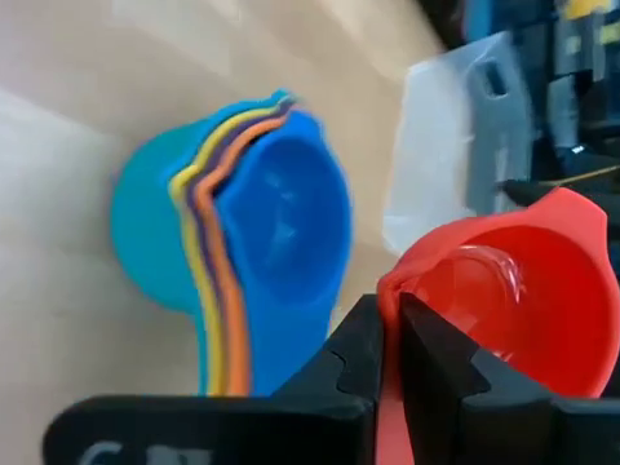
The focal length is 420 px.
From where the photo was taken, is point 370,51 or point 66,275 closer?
point 66,275

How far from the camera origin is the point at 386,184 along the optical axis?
1.116ft

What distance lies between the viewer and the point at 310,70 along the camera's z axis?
0.265 m

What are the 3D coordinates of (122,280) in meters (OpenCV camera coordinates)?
(-0.073, 0.019, 0.171)

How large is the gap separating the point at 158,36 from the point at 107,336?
0.125 m

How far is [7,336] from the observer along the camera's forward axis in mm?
142

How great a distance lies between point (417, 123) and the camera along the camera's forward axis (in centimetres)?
38.4

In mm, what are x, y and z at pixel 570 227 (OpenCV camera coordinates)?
(72, -1, 109)

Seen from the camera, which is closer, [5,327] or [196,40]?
[5,327]

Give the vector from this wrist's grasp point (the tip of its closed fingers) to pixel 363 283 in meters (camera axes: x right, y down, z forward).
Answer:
(0.021, 0.018, 0.206)

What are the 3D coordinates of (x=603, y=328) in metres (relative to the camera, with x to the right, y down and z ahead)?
(0.084, 0.028, 0.112)

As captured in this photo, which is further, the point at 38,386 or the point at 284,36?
the point at 284,36

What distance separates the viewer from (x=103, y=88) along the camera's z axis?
0.166 meters

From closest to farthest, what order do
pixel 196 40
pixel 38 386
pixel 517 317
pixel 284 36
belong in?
pixel 517 317 < pixel 38 386 < pixel 196 40 < pixel 284 36

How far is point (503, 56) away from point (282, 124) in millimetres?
298

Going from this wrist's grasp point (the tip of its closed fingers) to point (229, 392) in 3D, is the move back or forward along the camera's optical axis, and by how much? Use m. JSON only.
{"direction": "forward", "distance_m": 0.038}

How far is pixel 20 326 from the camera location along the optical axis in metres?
0.145

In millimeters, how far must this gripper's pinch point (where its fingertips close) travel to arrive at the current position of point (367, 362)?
42

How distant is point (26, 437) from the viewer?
5.75 inches

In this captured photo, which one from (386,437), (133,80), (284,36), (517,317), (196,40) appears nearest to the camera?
(386,437)

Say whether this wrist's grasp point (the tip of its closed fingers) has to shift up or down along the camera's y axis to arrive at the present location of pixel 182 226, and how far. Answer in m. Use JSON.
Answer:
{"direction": "up", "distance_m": 0.022}

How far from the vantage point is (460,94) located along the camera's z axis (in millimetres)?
444

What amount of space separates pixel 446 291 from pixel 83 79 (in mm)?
149

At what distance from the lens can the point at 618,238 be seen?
181mm

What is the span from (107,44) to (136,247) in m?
0.080

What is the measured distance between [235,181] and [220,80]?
9.7cm

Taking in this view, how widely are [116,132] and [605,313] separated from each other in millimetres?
181
